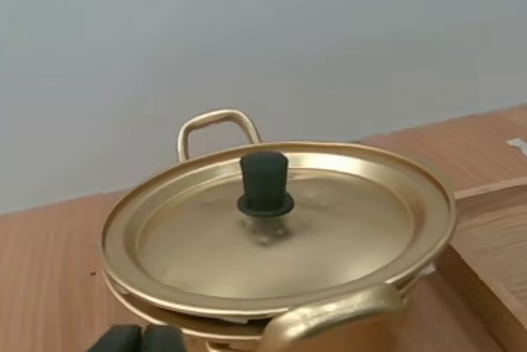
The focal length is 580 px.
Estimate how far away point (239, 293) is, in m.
0.232
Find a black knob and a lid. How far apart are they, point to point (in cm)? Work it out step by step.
Black knob: pixel (265, 198), depth ≈ 27.2 cm
Lid: pixel (259, 230), depth ≈ 26.8 cm
Offset in the image plane ≈ 1.5 cm
Depth offset = 27.2 - 26.8 = 0.4 cm
Distance = √(offset in the image plane² + depth offset²) = √(1.5² + 0.4²) = 1.6 cm
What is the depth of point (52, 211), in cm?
47.7
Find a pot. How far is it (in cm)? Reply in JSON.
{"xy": [281, 252], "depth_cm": 25.2}
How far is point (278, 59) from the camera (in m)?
0.455
